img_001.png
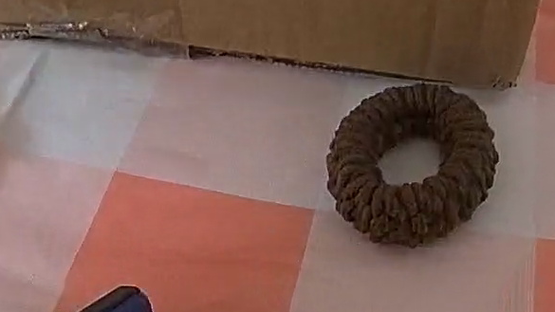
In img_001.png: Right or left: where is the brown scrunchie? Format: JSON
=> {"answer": "right"}
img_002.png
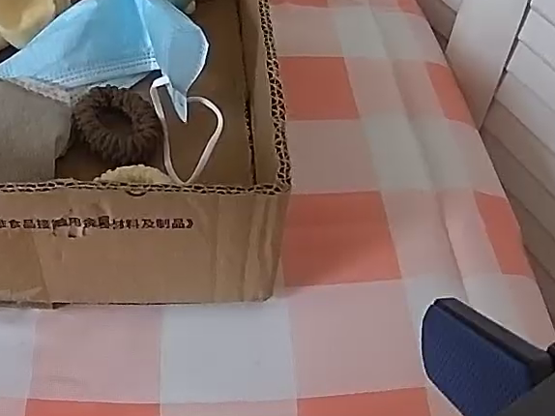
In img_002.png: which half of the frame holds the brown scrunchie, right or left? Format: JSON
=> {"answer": "left"}
